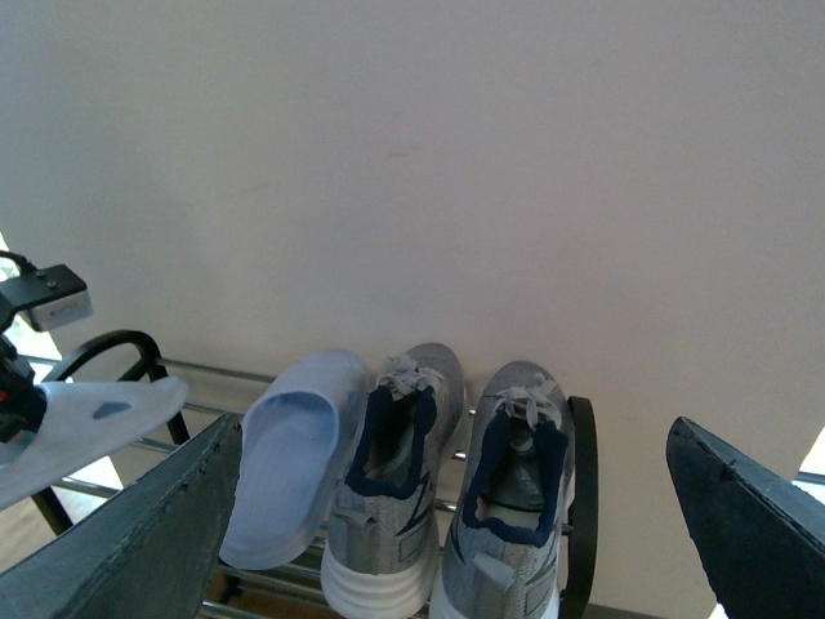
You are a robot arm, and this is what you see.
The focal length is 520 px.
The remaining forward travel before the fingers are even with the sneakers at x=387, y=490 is 0.155 meters.
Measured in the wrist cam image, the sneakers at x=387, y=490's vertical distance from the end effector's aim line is 0.195 meters down.
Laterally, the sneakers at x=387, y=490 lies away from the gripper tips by 0.025 meters left.
